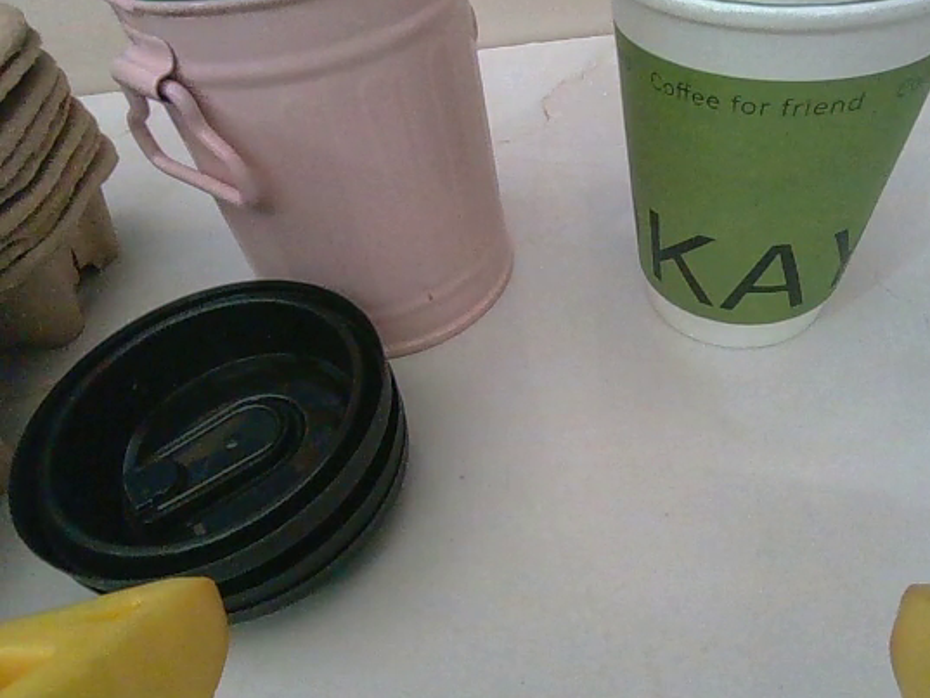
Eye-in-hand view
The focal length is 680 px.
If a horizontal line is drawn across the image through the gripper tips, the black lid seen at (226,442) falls above it.
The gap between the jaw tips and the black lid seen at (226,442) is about 0.123m.
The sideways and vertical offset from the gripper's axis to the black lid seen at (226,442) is 0.088m to the left and 0.025m down.
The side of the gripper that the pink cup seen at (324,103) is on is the left.
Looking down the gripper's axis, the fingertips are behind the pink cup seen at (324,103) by 0.104m.
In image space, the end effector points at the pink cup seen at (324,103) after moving up.
